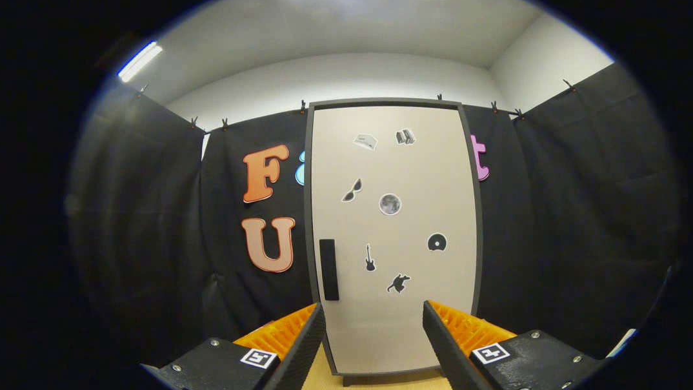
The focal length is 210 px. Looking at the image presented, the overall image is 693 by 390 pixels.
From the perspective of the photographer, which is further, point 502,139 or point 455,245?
point 502,139

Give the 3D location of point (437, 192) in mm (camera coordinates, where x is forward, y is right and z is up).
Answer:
(398, 182, 10)

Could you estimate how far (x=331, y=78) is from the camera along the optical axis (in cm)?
149.0

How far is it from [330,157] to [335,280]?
282 millimetres

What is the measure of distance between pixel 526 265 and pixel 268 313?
1.452 meters

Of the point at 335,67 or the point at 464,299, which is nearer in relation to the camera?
the point at 464,299

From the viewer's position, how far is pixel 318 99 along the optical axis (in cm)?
142.8

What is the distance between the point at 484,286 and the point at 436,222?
841 mm

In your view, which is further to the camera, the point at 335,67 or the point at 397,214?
the point at 335,67

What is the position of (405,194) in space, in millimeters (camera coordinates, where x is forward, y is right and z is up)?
(403, 115, 2)

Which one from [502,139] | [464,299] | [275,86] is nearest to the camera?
[464,299]

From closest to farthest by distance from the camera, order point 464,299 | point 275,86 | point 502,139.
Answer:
point 464,299, point 502,139, point 275,86

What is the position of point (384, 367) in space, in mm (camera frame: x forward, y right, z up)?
(355, 78, -500)

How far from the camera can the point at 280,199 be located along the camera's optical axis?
980 mm

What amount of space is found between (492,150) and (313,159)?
1.026 metres

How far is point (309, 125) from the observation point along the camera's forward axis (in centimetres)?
45.1

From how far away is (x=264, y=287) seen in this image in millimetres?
917

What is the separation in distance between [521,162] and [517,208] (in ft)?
1.044

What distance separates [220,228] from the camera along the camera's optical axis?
0.988m

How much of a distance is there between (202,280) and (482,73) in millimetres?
2973

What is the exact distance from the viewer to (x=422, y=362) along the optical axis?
34.6 centimetres

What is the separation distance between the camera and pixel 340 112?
1.475ft

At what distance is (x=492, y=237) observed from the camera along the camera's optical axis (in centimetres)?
87.3
